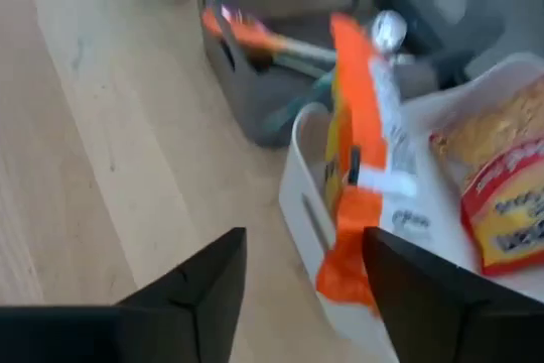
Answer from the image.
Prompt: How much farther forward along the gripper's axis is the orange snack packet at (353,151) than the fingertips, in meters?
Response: 0.018 meters

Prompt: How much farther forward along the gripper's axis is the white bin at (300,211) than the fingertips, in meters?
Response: 0.079 meters

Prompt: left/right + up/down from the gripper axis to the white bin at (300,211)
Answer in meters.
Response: right 0.006 meters, down 0.028 meters

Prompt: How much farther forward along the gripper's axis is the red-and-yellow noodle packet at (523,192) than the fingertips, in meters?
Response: 0.092 meters

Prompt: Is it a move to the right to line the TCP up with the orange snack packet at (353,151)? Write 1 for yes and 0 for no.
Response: 1

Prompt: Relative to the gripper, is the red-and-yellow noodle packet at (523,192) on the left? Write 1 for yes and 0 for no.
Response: 0

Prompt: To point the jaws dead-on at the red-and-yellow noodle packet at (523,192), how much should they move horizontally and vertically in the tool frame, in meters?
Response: right 0.147 meters, down 0.021 meters

